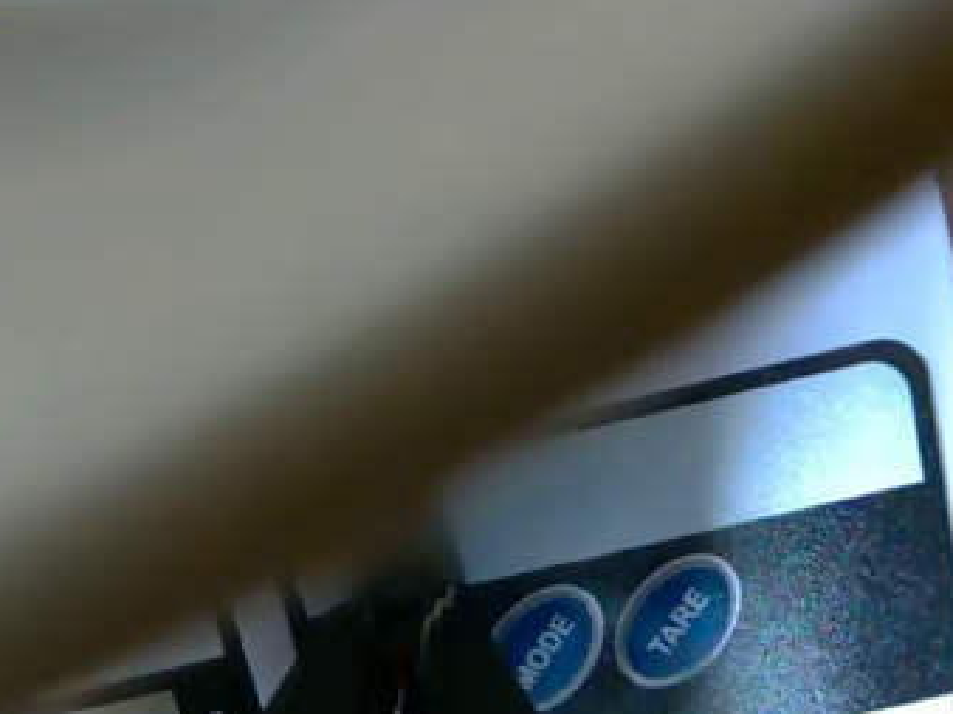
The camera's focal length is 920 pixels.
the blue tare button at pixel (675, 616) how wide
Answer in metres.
0.015m.
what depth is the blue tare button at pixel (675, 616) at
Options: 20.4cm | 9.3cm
9.3cm
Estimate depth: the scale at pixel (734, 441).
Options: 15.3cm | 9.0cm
9.0cm
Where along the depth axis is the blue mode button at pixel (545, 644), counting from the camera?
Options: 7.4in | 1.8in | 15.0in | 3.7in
3.7in
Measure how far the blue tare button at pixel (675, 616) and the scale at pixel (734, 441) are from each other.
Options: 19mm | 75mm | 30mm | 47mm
19mm
